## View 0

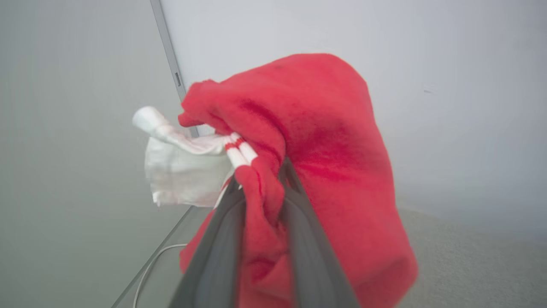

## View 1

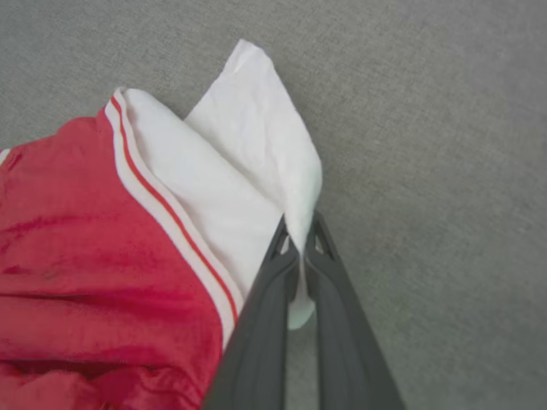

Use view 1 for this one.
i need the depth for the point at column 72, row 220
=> 157mm.
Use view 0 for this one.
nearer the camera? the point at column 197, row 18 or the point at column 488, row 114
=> The point at column 488, row 114, by the look of it.
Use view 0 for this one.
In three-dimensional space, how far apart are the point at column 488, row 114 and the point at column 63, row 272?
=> Just about 881mm.
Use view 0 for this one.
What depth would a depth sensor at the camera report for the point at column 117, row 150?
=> Maybe 468mm.
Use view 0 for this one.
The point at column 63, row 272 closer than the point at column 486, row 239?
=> No.
